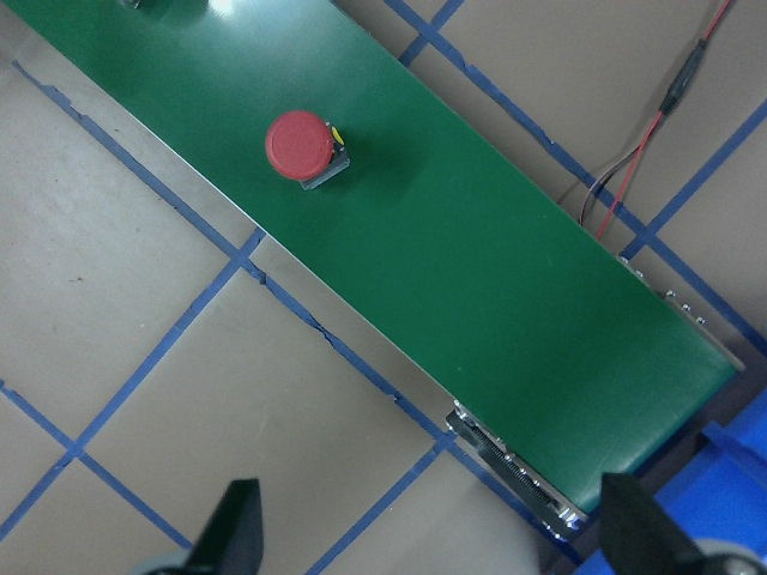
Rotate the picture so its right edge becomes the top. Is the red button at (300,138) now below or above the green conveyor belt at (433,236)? below
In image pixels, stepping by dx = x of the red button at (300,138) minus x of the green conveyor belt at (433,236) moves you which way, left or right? left
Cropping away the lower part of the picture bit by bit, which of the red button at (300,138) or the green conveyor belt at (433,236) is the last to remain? the red button
